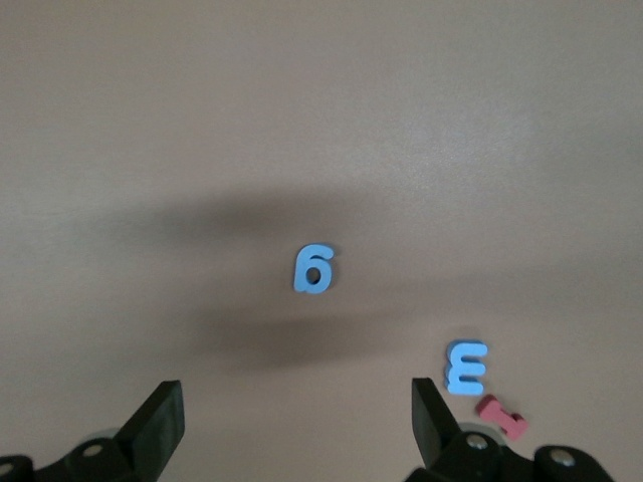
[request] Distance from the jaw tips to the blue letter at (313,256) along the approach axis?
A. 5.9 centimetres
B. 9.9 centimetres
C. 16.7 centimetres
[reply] B
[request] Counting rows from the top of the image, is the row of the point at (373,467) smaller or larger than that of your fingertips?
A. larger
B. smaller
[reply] A
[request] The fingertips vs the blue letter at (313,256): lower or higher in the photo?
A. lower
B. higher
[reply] A
